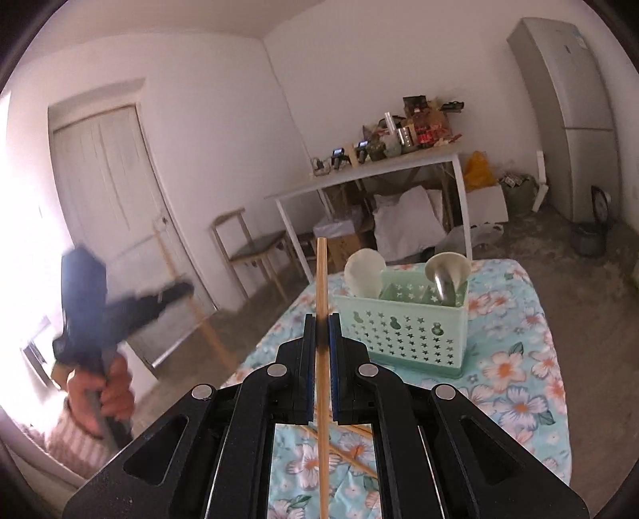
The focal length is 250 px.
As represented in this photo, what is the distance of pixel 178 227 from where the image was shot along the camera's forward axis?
1.56 m

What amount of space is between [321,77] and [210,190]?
1.67m

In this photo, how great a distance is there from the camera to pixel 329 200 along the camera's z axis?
2.11 meters

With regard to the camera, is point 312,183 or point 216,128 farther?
point 216,128

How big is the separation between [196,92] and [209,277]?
1.65 meters

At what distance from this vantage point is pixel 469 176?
164.9 centimetres

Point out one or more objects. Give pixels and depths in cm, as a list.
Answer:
- white spoon [366, 272]: 34.4 cm
- mint star-punched utensil basket [407, 331]: 28.9 cm
- metal ladle [445, 274]: 25.1 cm
- floral tablecloth [515, 359]: 24.5 cm

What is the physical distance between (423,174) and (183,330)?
7.852 ft

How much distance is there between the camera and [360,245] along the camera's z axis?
1.62m

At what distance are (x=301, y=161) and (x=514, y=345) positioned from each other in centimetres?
270.4

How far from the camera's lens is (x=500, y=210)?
4.953 ft

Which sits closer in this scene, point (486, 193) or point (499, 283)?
point (499, 283)

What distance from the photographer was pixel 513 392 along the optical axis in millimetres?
209

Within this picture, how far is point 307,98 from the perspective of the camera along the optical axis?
2252 mm

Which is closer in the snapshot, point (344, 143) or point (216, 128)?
point (216, 128)

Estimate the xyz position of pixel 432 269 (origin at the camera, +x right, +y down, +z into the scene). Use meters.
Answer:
(0.116, 0.006, 0.252)

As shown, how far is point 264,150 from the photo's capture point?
2.18 metres

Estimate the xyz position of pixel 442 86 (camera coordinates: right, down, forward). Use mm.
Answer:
(1038, -1585, 1586)
